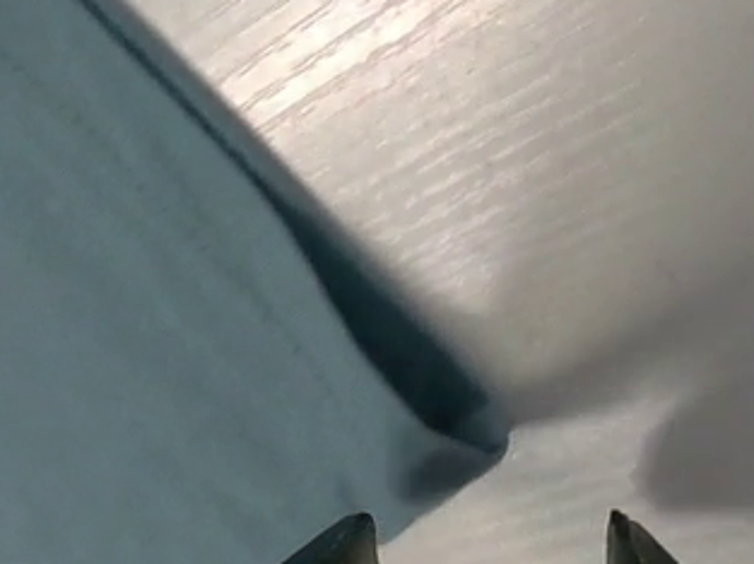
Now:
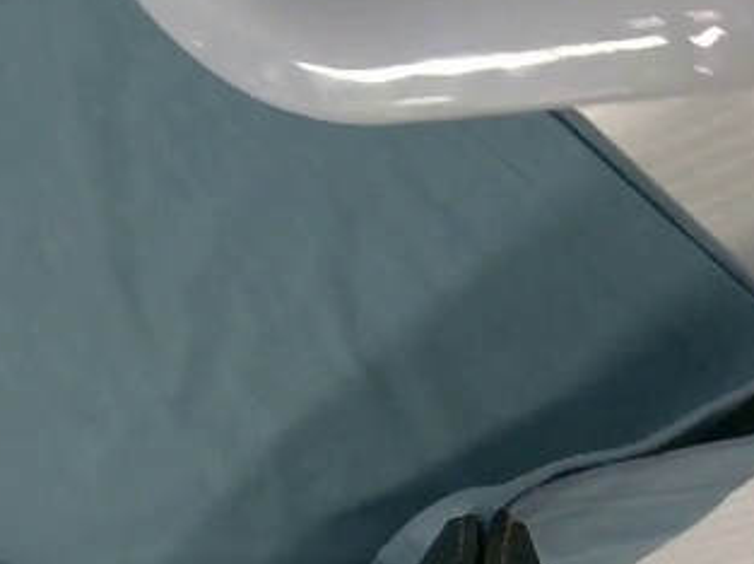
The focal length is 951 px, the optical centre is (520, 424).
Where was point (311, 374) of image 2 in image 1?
out of view
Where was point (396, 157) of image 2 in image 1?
out of view
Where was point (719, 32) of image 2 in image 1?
out of view
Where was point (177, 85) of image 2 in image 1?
out of view
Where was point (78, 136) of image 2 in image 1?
out of view
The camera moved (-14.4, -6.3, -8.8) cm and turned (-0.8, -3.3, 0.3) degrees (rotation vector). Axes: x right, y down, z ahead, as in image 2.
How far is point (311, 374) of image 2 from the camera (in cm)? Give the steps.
Match in image 1: out of view, so can't triangulate
Depth ≈ 28.9 cm
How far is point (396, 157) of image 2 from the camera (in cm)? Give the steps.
Match in image 1: out of view, so can't triangulate
Depth ≈ 23.8 cm
